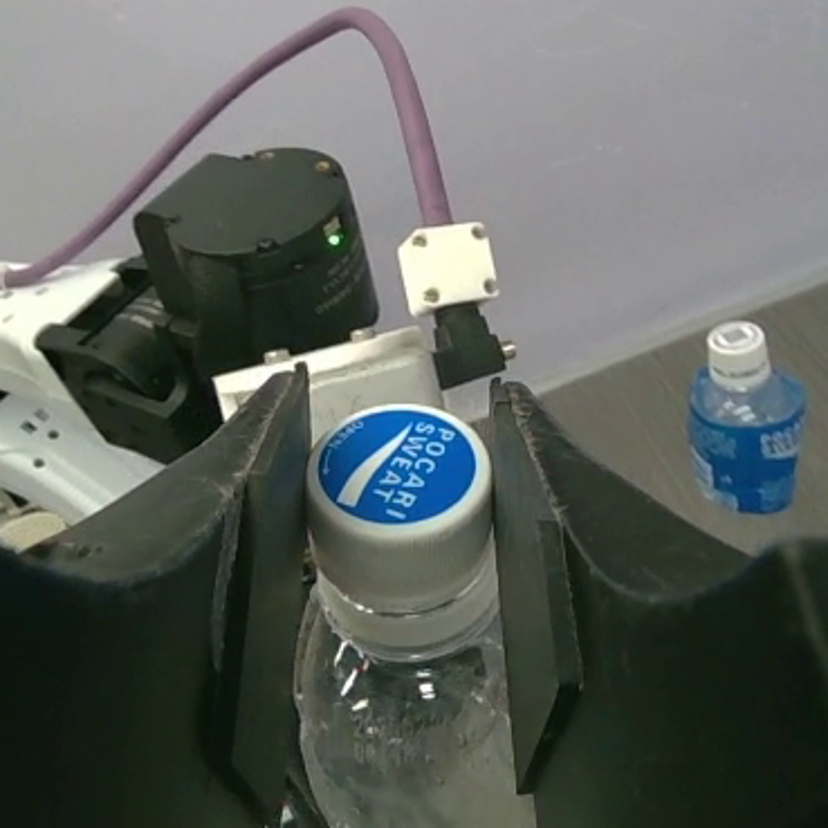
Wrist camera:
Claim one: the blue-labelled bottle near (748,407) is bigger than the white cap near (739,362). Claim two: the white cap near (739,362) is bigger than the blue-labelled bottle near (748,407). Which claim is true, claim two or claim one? claim one
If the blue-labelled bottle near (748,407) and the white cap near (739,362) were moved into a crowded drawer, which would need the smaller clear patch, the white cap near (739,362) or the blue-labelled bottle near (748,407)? the white cap
